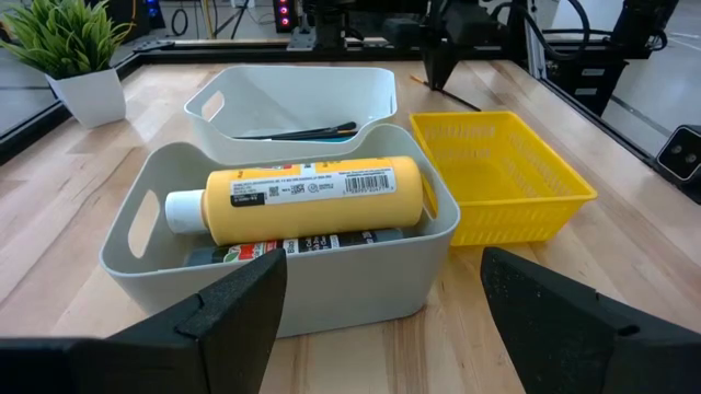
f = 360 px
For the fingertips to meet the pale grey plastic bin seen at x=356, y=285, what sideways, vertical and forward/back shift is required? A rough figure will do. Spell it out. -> one centimetre left; six centimetres down; eight centimetres forward
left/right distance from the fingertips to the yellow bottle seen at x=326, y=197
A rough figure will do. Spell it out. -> three centimetres left
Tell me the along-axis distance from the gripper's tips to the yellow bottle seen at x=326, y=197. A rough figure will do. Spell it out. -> eleven centimetres
